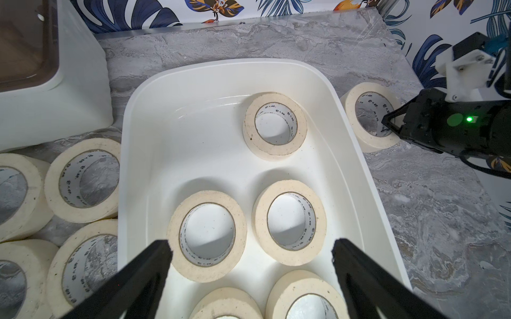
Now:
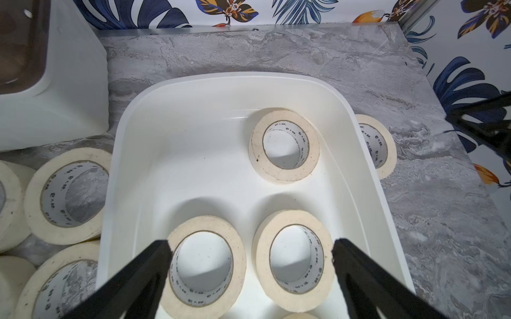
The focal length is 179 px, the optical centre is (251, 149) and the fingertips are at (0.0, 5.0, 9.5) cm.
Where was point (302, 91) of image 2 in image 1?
[287, 74]
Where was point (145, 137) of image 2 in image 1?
[148, 125]
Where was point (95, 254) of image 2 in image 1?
[112, 230]
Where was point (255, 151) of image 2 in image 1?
[249, 131]
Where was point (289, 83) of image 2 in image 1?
[275, 67]
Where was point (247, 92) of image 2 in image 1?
[237, 79]
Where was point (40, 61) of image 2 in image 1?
[54, 58]
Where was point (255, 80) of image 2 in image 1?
[244, 66]
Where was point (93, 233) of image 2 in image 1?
[109, 211]
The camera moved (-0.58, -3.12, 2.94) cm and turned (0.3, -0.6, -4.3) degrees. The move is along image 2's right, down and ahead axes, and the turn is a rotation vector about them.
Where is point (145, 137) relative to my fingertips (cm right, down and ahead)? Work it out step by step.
Same point in image 1: (148, 125)
Lens distortion: small
With the camera's turn undone = (148, 125) rotated by (-0.3, 0.6, 4.3) degrees = (153, 119)
Shift in y = 119 - 137 = -18 px
Pixels from centre = 119 - 149 = -30 px
Depth = (focal length · move down - pixels from centre · move ahead) / shift = (179 · (-3.12) - (-30) · 2.94) / (-18) = (-558.48 - (-88.2)) / (-18) = -470.28 / (-18) = 26.1 cm
Right of the camera = (x - centre x) · depth / focal length = (145 - 251) · 26.1 / 179 = -15.5 cm
Down from the camera = (y - centre y) · depth / focal length = (137 - 149) · 26.1 / 179 = -1.7 cm
Offset = (right, down, depth) - fingertips = (-15.5, -1.7, 26.1) - (0.0, 5.0, 9.5) = (-15.5, -6.7, 16.6) cm
Between the fingers? no
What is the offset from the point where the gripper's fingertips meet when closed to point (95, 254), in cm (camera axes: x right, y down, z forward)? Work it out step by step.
Same point in image 1: (112, 230)
Lens distortion: small
With the camera's turn undone = (112, 230) rotated by (-0.3, 0.6, 4.3) degrees = (109, 220)
Shift in y = 220 - 254 = -34 px
Pixels from centre = 220 - 149 = 71 px
Depth = (focal length · move down - pixels from centre · move ahead) / shift = (179 · (-3.12) - 71 · 2.94) / (-34) = (-558.48 - 208.74) / (-34) = -767.22 / (-34) = 22.6 cm
Right of the camera ≈ -19.7 cm
Down from the camera ≈ 12.5 cm
Offset = (right, down, depth) - fingertips = (-19.7, 12.5, 22.6) - (0.0, 5.0, 9.5) = (-19.7, 7.5, 13.1) cm
Between the fingers? no
